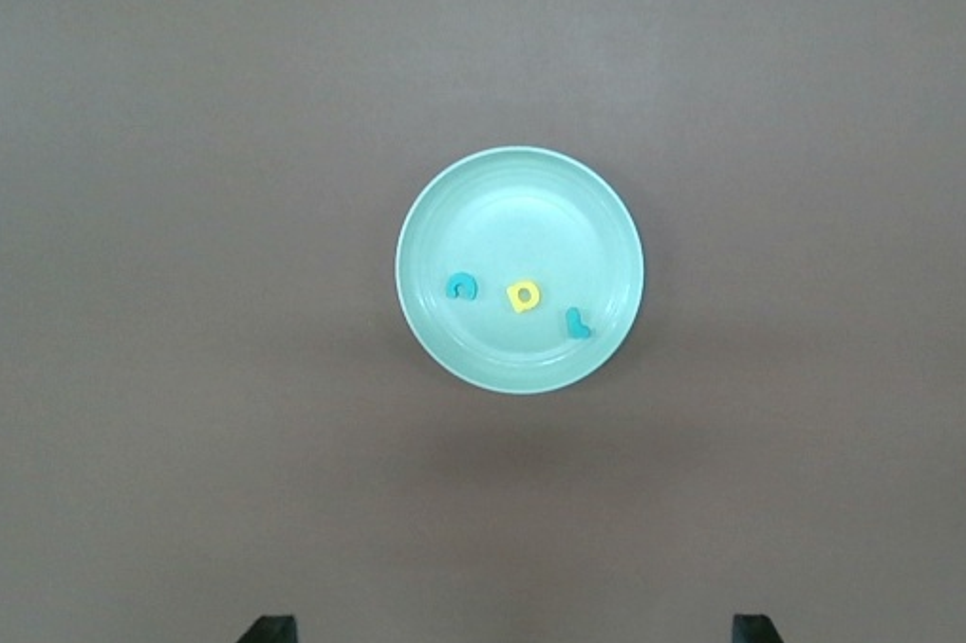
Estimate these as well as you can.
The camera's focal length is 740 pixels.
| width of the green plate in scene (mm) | 198 |
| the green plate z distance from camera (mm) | 605 |
